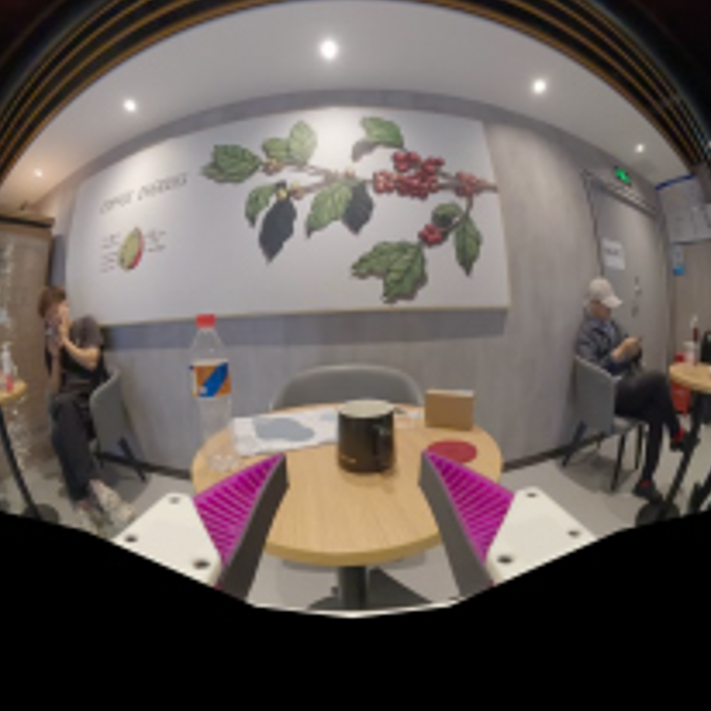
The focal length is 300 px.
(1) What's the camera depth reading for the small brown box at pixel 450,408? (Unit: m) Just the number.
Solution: 0.60
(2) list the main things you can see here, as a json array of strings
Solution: ["round wooden table", "dark mug", "plastic bottle", "small brown box", "red disc", "paper or cloth", "grey chairs", "two seated people", "wall picture of a plant with berries", "door", "gripper jaws", "ceiling lights"]
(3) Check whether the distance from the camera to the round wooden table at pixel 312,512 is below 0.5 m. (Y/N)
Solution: Y.
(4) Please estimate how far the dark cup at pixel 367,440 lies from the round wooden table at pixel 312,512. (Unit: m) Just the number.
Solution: 0.14
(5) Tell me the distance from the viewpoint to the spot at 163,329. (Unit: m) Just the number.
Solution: 1.50
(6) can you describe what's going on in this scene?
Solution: it looks like a cafe seating area, with a gripper reaching towards a round table that holds a few items. a person sits on either side of the room, and a big picture of a plant branch hangs on the grey wall behind.
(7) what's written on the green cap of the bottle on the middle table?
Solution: the cap on that bottle is red, not green, and no writing can be made out on it.
